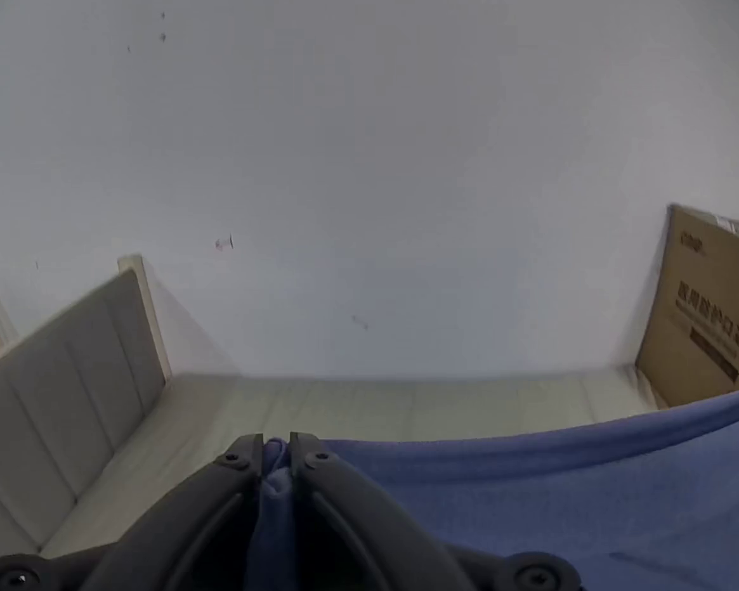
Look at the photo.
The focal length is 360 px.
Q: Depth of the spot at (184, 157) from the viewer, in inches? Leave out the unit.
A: 29.2
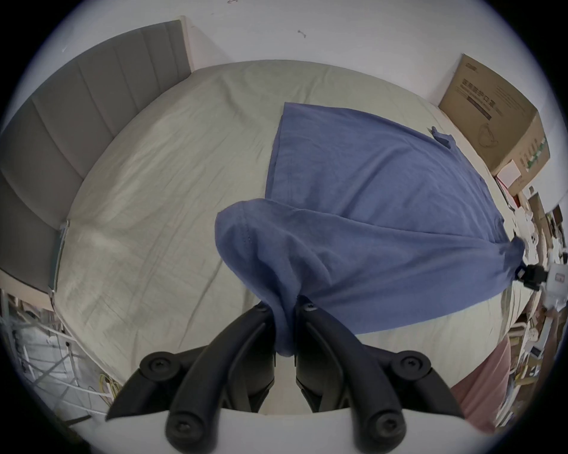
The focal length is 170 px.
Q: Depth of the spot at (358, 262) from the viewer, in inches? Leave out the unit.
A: 6.4
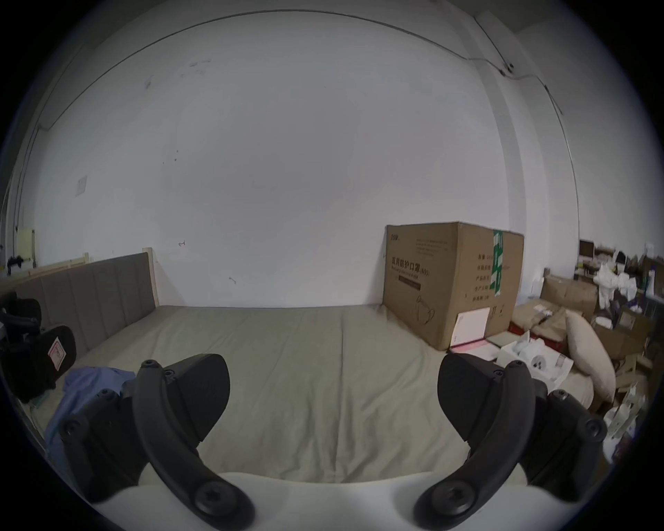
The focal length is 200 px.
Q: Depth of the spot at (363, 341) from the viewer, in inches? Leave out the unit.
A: 29.6
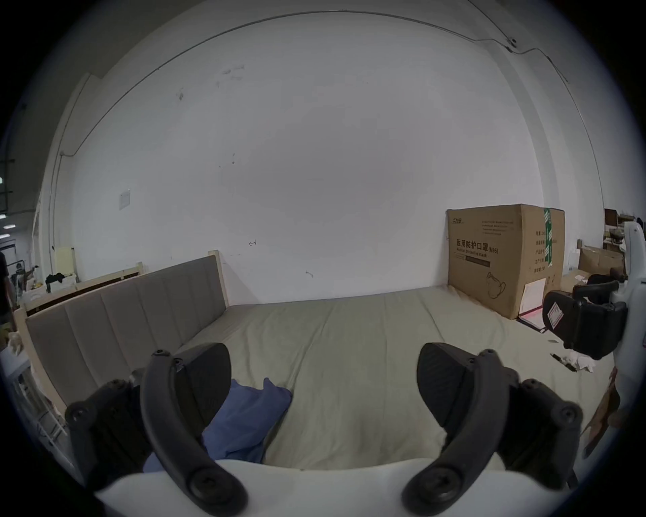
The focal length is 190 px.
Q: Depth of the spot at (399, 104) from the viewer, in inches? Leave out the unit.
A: 37.0
